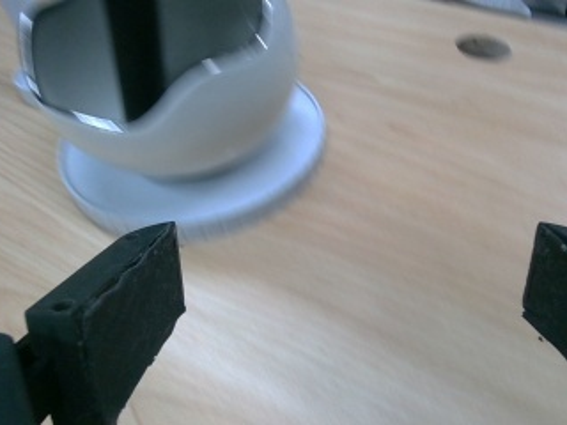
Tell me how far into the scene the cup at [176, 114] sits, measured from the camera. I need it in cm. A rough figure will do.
18 cm.
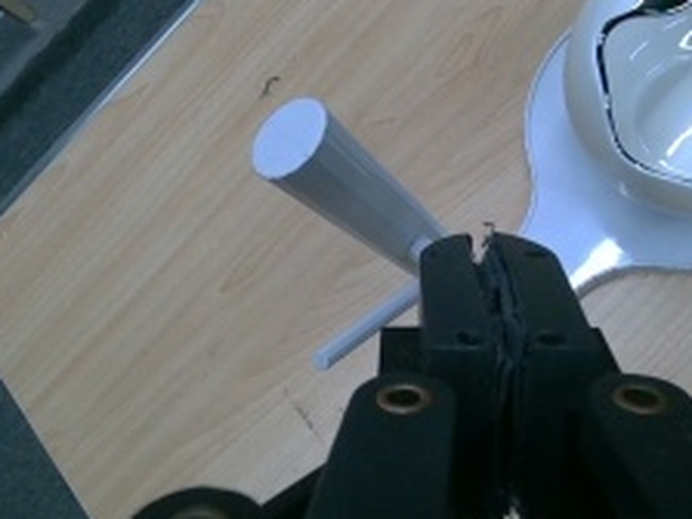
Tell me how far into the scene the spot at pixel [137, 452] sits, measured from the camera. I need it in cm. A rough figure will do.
50 cm.
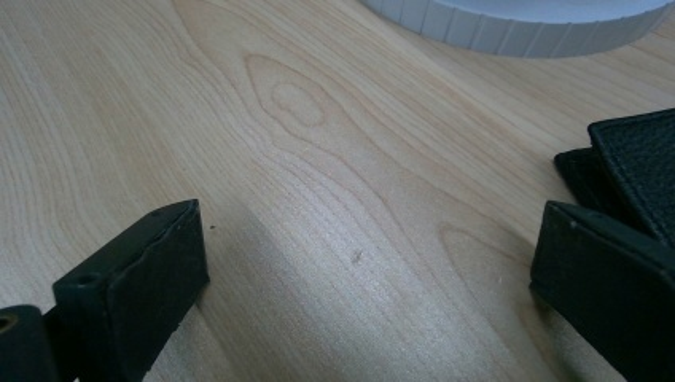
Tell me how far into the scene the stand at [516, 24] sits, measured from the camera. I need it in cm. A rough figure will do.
12 cm.
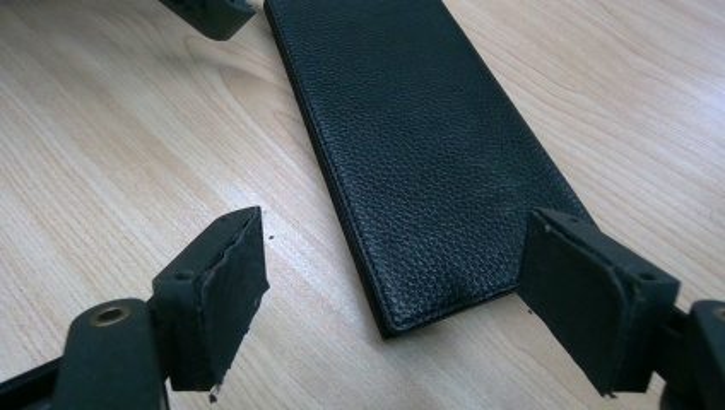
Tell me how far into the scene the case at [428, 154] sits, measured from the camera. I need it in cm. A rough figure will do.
16 cm.
